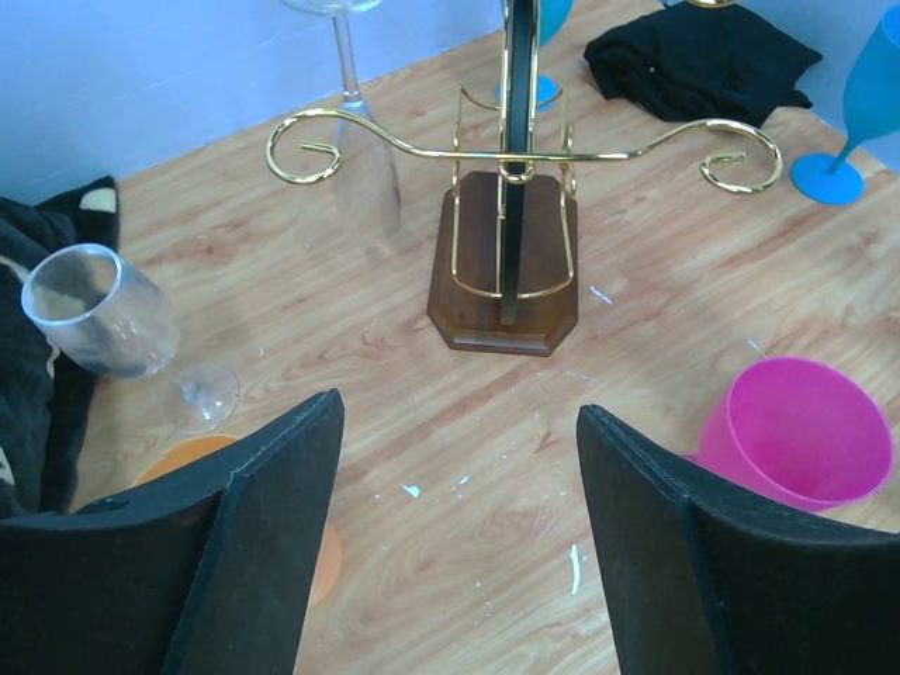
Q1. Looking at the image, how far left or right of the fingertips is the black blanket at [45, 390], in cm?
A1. I need to move sideways to line up with the black blanket at [45, 390], and the move is 32 cm to the left.

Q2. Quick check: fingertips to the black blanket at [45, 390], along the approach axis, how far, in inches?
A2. Depth-wise, along the approach, the black blanket at [45, 390] lies in front of the fingers by 6 in.

